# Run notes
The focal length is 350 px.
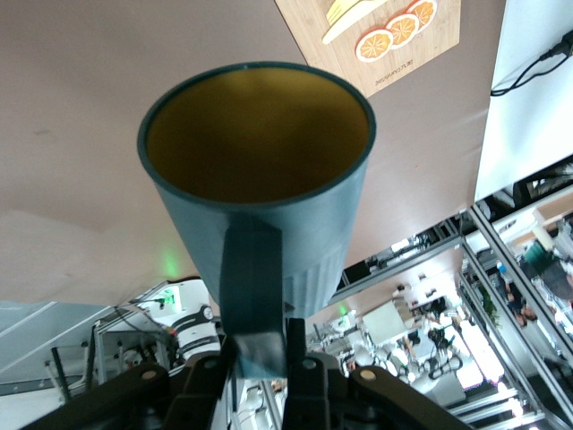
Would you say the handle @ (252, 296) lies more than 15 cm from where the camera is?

nope

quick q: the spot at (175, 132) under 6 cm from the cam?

nope

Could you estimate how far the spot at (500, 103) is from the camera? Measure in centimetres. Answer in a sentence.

In camera coordinates, the spot at (500, 103) has a depth of 84.3 cm.

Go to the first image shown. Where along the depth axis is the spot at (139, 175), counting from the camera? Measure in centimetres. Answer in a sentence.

The camera sees the spot at (139, 175) at a depth of 61.4 cm.

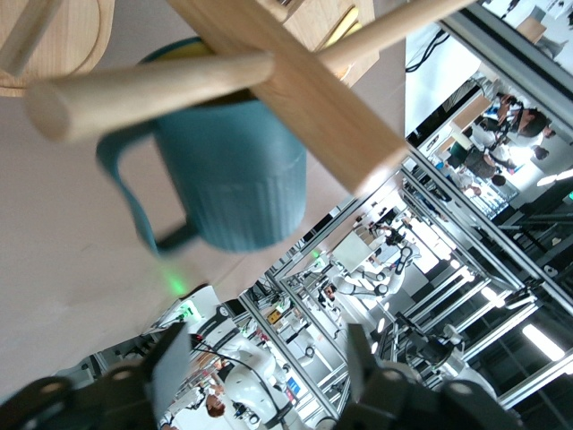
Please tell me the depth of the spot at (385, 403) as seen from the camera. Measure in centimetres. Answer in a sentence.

From where the picture was taken, the spot at (385, 403) is about 9.6 cm away.

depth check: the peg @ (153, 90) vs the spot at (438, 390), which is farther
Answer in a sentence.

Comparing how far the peg @ (153, 90) and the spot at (438, 390) are from the camera, the farther is the spot at (438, 390).

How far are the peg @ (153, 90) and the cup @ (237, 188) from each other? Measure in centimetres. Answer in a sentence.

The vector from the peg @ (153, 90) to the cup @ (237, 188) has a length of 8.2 cm.

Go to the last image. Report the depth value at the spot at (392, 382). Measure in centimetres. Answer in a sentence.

The image puts the spot at (392, 382) at a depth of 10.8 cm.

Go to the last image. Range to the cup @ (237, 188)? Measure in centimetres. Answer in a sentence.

The z-distance from the camera to the cup @ (237, 188) is 15.3 cm.

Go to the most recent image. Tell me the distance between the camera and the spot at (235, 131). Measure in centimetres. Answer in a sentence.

As far as I can tell, the spot at (235, 131) is 13.3 cm from the camera.

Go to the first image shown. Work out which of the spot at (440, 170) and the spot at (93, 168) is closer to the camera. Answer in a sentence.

Comparing the spot at (440, 170) and the spot at (93, 168), the smaller distance from the camera belongs to the spot at (93, 168).

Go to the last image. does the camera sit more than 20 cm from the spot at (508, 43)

yep

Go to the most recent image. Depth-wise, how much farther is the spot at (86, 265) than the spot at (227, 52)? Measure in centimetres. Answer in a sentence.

The depth of the spot at (86, 265) exceeds that of the spot at (227, 52) by 48.6 cm.

